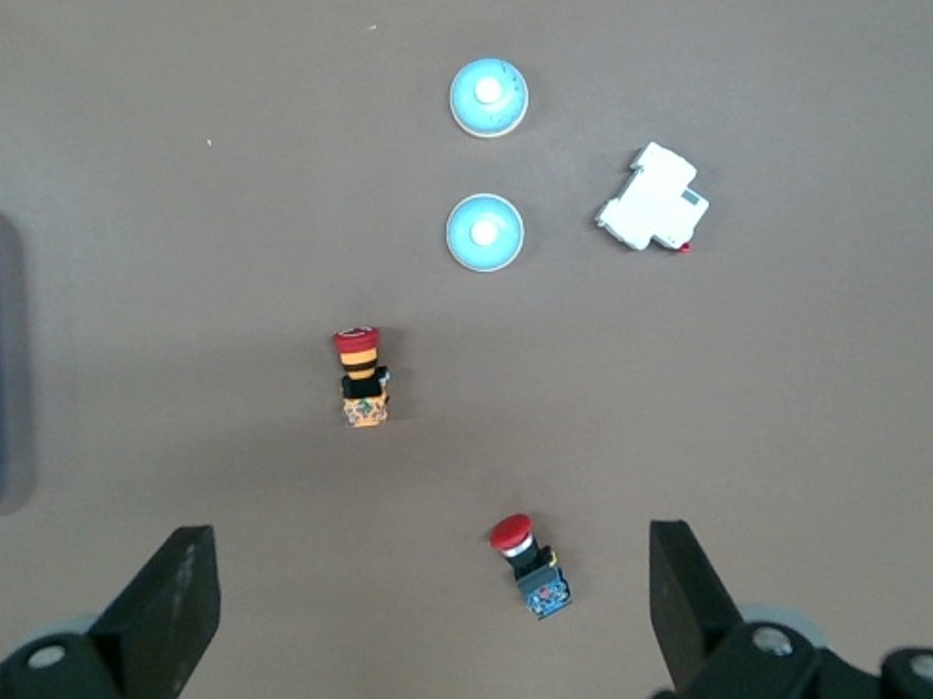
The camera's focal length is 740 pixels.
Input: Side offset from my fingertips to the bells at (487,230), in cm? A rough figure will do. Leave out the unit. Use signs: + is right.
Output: +2
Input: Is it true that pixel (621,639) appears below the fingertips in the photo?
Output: yes
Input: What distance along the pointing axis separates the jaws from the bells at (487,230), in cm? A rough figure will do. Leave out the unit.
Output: 43
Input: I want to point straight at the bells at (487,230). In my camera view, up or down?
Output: up
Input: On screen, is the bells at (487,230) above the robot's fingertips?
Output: yes
